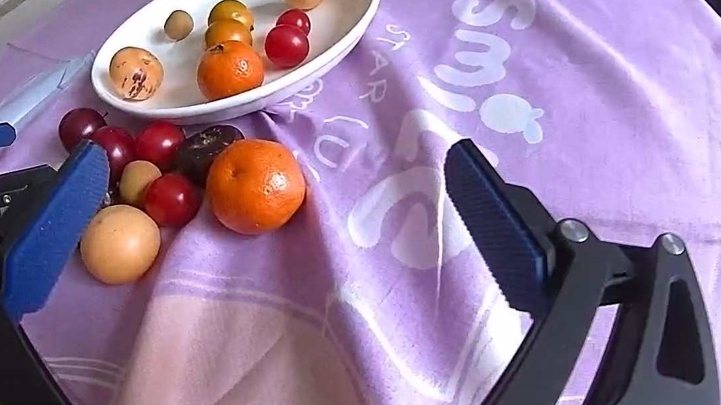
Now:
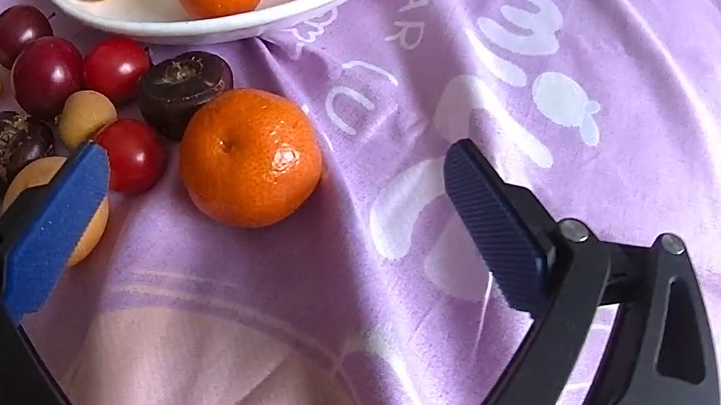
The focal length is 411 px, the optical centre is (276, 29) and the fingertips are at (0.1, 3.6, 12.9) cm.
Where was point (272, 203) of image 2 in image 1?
[269, 208]
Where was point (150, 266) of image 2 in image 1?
[190, 267]
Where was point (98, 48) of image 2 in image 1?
[144, 131]
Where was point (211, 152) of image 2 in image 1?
[224, 179]
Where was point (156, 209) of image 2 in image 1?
[193, 231]
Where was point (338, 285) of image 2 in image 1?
[324, 266]
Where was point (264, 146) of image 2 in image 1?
[260, 170]
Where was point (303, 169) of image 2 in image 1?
[292, 186]
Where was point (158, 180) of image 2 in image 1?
[195, 213]
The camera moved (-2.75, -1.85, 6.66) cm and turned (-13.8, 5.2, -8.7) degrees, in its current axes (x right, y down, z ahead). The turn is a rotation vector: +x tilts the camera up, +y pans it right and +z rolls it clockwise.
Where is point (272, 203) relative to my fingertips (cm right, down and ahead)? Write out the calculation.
Same point in image 1: (269, 208)
Lens distortion: small
With the camera's turn undone = (269, 208) rotated by (13.8, -5.2, 8.7) degrees = (215, 95)
Disparity in y = 95 - 203 = -108 px
Pixels from centre = 95 - 29 = 66 px
Depth = (focal length * move down - pixels from centre * move ahead) / disparity = (411 * (-1.85) - 66 * 6.66) / (-108) = (-760.35 - 439.56) / (-108) = -1199.91 / (-108) = 11.1 cm
Right of the camera ~ -0.1 cm
Down from the camera ~ 5.0 cm
Offset = (right, down, depth) - fingertips = (-0.1, 5.0, 11.1) - (0.1, 3.6, 12.9) = (-0.2, 1.4, -1.8) cm
Between the fingers? yes
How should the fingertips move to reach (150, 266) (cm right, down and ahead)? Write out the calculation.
Same point in image 1: (190, 267)
Lens distortion: large, but it mostly cancels out here
With the camera's turn undone = (190, 267) rotated by (13.8, -5.2, 8.7) degrees = (135, 137)
Disparity in y = 137 - 266 = -129 px
Pixels from centre = 137 - 29 = 108 px
Depth = (focal length * move down - pixels from centre * move ahead) / disparity = (411 * (-1.85) - 108 * 6.66) / (-129) = (-760.35 - 719.28) / (-129) = -1479.63 / (-129) = 11.5 cm
Right of the camera ~ -4.2 cm
Down from the camera ~ 7.9 cm
Offset = (right, down, depth) - fingertips = (-4.2, 7.9, 11.5) - (0.1, 3.6, 12.9) = (-4.3, 4.3, -1.4) cm
Between the fingers? no
